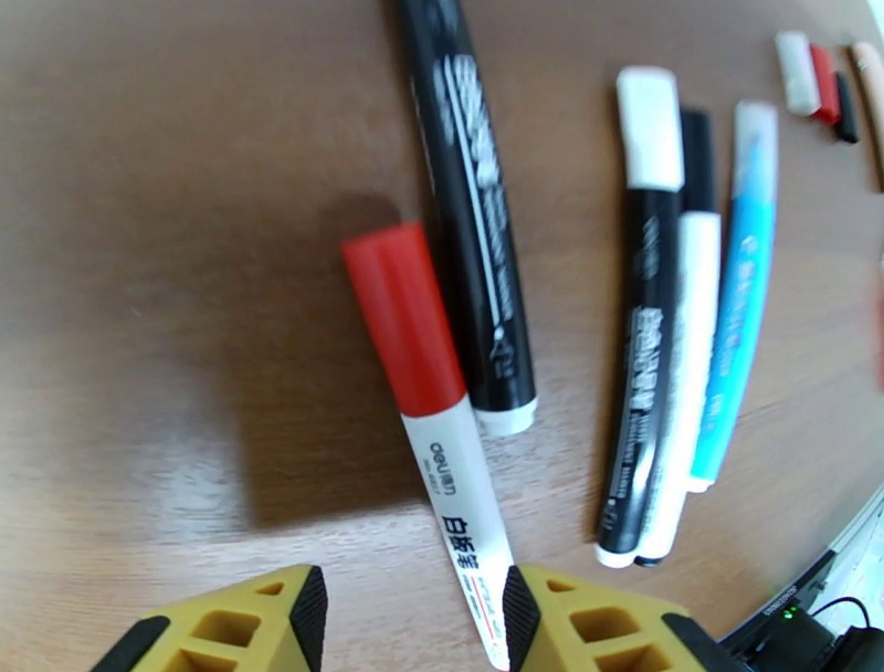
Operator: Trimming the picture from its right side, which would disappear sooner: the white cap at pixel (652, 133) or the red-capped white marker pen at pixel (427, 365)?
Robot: the white cap
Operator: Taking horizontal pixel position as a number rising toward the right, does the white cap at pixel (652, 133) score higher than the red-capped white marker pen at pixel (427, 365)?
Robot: yes
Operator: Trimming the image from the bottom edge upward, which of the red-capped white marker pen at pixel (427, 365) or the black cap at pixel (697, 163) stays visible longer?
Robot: the black cap
